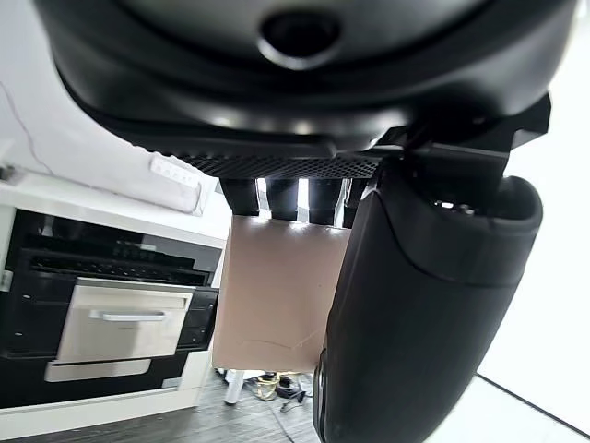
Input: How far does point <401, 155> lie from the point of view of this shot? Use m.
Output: 0.067 m.
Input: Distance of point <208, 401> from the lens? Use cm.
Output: I'd say 123.6 cm.
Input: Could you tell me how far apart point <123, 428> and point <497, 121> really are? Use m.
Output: I get 1.345 m.
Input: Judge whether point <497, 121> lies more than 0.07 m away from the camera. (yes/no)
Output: no
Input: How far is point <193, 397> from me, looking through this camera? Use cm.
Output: Its depth is about 115.1 cm.
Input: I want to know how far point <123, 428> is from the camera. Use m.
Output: Somewhere near 0.973 m.
